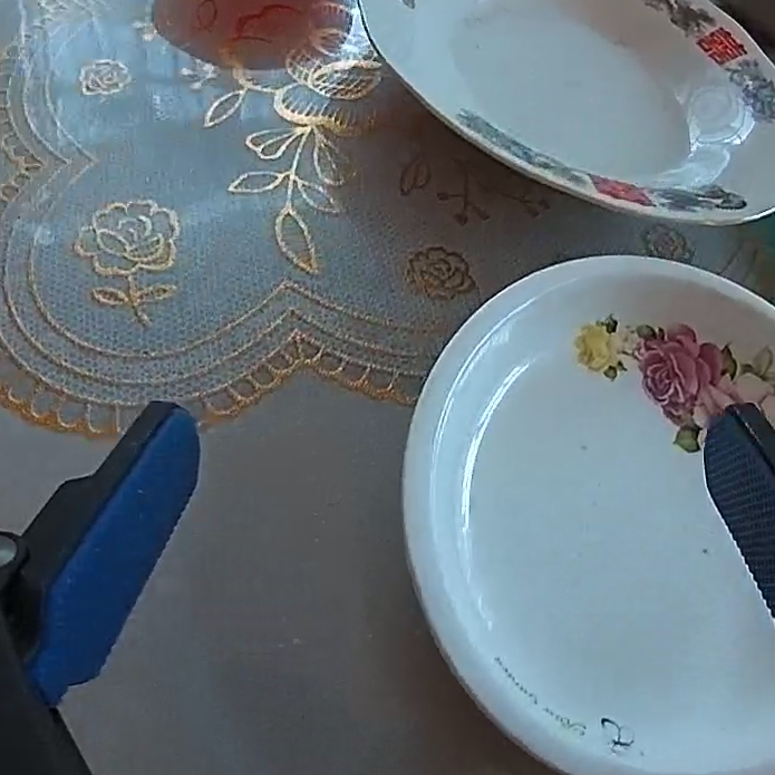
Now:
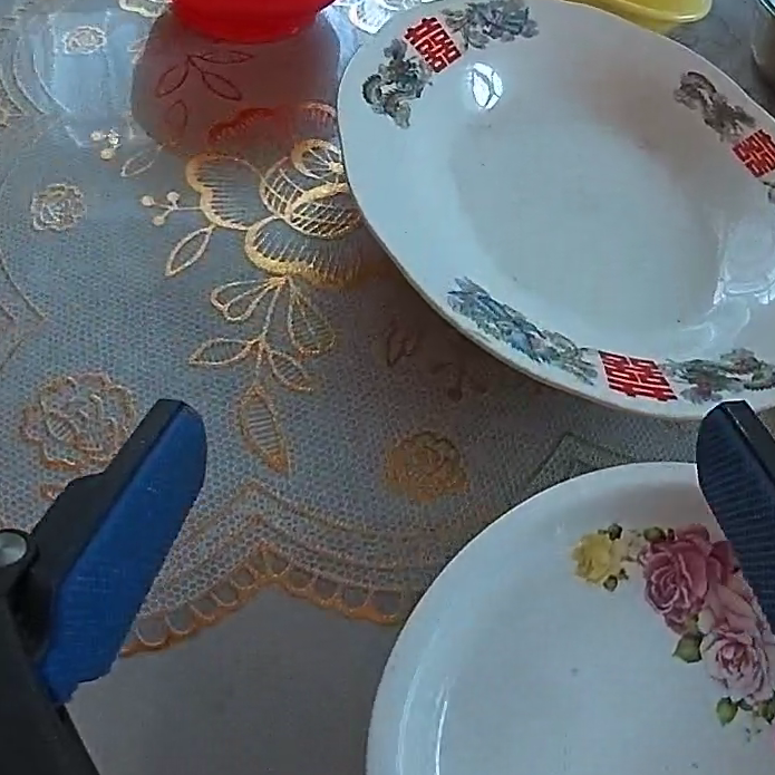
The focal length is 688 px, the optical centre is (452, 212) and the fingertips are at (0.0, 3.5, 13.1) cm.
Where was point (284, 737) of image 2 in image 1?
[318, 508]
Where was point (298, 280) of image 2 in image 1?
[322, 129]
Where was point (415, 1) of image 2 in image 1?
out of view
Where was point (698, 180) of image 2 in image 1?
[668, 68]
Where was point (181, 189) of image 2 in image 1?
[215, 62]
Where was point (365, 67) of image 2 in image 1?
out of view
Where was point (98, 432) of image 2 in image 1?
[146, 245]
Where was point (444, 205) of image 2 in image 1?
[448, 70]
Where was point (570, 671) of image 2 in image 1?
[580, 447]
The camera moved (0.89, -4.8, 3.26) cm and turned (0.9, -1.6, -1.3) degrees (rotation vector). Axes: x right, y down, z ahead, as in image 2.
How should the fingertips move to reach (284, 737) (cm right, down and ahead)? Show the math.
Same point in image 1: (318, 508)
Lens distortion: too large to triangulate
Depth by eye ≈ 12.3 cm
Right of the camera ≈ -3.9 cm
Down from the camera ≈ 12.3 cm
From the fingertips = (right, down, depth) − fingertips = (-3.9, 12.3, 12.3) − (0.0, 3.5, 13.1) = (-3.9, 8.8, -0.8) cm
Would closing now pinch that exact spot? no
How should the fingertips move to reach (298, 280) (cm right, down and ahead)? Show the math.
Same point in image 1: (322, 129)
Lens distortion: small
Without the rotation = (322, 129) rotated by (-0.9, 1.6, 1.3) degrees = (344, 138)
Parallax in y = 138 − 280 = -142 px
Pixels from centre = 138 − 212 = -74 px
Depth = (focal length × move down − pixels from centre × move ahead) ÷ parallax = (688 × (-4.8) − (-74) × 3.26) ÷ (-142) = (-3302.4 − (-241.24)) ÷ (-142) = -3061.16 ÷ (-142) = 21.6 cm
Right of the camera = (x − centre x) × depth ÷ focal length = (298 − 452) × 21.6 ÷ 688 = -4.8 cm
Down from the camera = (y − centre y) × depth ÷ focal length = (280 − 212) × 21.6 ÷ 688 = 2.1 cm
From the fingertips = (right, down, depth) − fingertips = (-4.8, 2.1, 21.6) − (0.0, 3.5, 13.1) = (-4.8, -1.4, 8.5) cm
Would closing now pinch that exact spot? no
